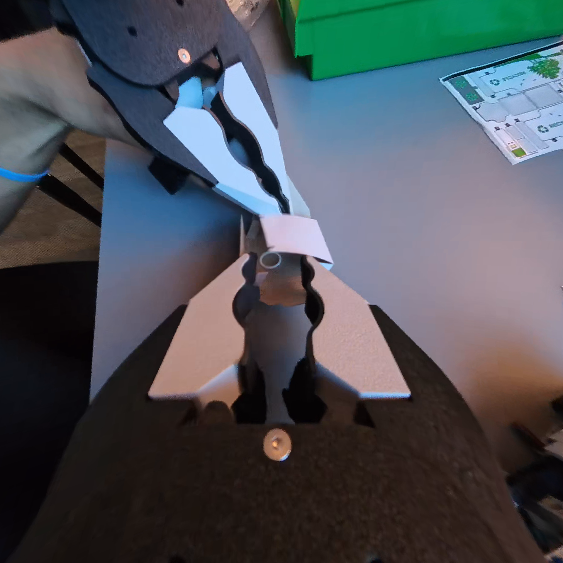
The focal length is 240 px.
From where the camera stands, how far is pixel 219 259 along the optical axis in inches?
7.41

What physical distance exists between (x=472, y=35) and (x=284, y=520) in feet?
1.257

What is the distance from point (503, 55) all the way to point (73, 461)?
0.426 meters

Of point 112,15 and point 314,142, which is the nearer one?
point 112,15

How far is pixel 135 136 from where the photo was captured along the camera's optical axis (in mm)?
126

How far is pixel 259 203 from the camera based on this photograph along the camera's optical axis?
164mm

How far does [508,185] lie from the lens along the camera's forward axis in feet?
0.628

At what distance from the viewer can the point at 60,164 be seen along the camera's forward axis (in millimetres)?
1213

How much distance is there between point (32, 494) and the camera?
0.484 feet

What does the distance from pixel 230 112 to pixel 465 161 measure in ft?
0.647

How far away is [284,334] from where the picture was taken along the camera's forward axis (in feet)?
0.544

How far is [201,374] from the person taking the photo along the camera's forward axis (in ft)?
0.223

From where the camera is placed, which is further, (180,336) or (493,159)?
(493,159)

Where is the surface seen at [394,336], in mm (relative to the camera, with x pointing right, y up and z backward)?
(38, -19, -80)

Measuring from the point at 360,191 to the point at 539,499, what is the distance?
20.3 centimetres

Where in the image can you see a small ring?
[270,259]

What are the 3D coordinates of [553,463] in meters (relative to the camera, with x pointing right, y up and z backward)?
(0.124, -0.083, -0.108)

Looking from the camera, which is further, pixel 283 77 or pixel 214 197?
pixel 283 77
